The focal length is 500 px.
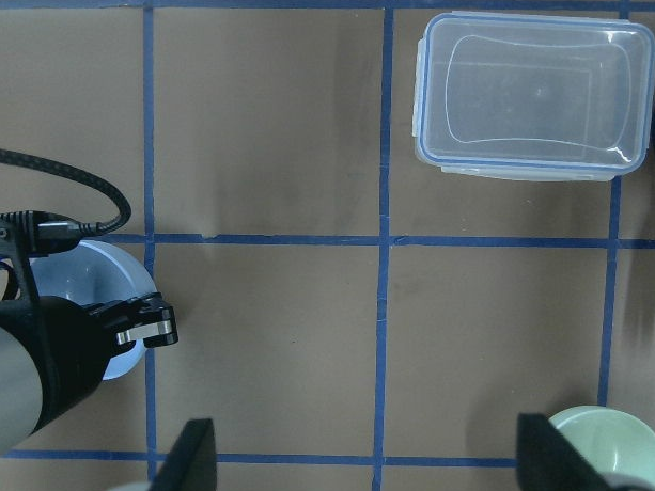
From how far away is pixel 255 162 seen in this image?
51.2cm

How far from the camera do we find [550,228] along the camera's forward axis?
51.4 cm

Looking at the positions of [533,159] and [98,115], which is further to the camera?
[98,115]

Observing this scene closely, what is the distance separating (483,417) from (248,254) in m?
0.305

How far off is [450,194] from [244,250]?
0.221 metres

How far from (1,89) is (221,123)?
0.231 m

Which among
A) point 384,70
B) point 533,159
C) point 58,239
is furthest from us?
point 384,70

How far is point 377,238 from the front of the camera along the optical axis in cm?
51.7

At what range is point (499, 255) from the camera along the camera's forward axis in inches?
20.34

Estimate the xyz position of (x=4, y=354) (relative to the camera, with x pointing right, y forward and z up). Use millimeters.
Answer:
(-180, 273, -61)

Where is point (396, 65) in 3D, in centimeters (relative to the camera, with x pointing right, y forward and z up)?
(7.0, 50.4, 18.2)

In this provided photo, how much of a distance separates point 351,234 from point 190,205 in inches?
6.66

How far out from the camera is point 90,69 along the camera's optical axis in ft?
1.663

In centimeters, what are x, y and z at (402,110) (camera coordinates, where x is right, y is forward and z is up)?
(7.6, 50.7, 13.8)

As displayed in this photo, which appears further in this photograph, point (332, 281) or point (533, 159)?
point (332, 281)

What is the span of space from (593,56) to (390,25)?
7.49 inches

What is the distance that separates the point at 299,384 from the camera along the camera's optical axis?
52.8cm

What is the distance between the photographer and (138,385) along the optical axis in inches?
20.77

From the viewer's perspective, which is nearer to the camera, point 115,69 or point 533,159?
point 533,159

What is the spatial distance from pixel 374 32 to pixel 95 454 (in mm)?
534

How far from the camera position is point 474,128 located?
0.438m

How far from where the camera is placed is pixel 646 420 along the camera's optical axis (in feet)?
1.734

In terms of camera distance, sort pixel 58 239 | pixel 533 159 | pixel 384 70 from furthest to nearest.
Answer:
pixel 384 70
pixel 533 159
pixel 58 239
